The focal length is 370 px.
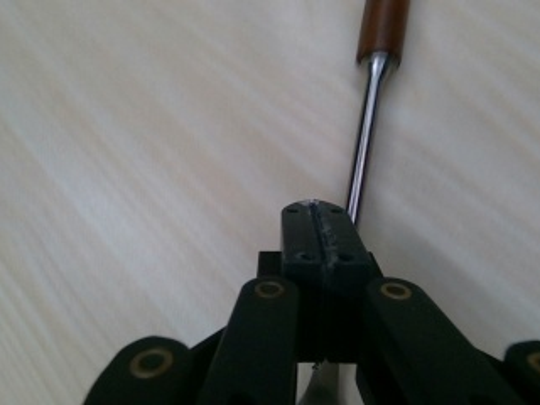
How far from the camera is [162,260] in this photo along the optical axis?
150 millimetres

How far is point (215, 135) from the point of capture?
0.16m

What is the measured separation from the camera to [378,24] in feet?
0.46

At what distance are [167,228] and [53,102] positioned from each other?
8.6 centimetres

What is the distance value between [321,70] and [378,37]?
0.086ft

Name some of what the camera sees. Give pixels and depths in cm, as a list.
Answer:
- thin steel shaft [365,127]: 14.3 cm

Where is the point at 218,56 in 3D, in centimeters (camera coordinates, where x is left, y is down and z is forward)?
(2.3, -6.5, 16.4)

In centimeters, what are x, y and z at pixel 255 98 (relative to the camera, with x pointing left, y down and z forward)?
(0.6, -4.4, 15.7)

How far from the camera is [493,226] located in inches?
5.18

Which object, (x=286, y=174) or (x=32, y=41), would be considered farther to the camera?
(x=32, y=41)

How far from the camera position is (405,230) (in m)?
0.14

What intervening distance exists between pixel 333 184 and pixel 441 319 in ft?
0.29

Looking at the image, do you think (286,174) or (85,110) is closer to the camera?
(286,174)

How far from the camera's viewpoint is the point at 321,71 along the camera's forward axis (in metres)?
0.15

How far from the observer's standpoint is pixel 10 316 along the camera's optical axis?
0.16m

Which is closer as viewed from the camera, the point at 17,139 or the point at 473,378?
the point at 473,378

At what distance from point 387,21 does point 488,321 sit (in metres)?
0.12

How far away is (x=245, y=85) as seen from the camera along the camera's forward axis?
15.9 centimetres
